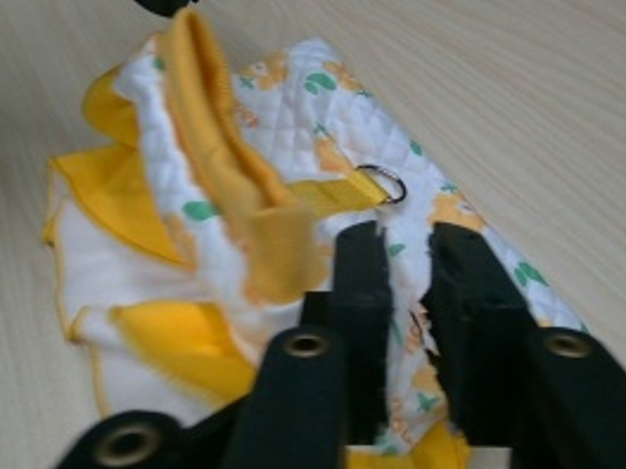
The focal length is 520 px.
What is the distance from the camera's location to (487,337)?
0.07 metres

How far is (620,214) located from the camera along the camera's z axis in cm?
22.7

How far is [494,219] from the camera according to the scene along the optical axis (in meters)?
0.23

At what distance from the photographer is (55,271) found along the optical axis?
24.5 centimetres

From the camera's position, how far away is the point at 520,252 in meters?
0.22

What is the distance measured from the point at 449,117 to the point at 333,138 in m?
0.09

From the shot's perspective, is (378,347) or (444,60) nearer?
(378,347)

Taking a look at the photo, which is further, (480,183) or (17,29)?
(17,29)

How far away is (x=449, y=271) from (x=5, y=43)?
0.37 m

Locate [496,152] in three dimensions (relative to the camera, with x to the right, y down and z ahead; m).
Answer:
(0.094, -0.042, 0.255)

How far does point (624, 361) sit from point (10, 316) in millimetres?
256

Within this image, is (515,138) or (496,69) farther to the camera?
(496,69)

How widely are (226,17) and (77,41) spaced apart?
96 millimetres

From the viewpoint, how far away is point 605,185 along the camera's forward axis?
237 millimetres

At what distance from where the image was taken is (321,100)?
0.726 ft

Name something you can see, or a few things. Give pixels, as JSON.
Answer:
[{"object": "ring", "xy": [380, 183]}]

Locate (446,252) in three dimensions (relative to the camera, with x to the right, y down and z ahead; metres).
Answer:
(0.022, 0.003, 0.082)

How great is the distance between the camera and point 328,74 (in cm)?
22.8
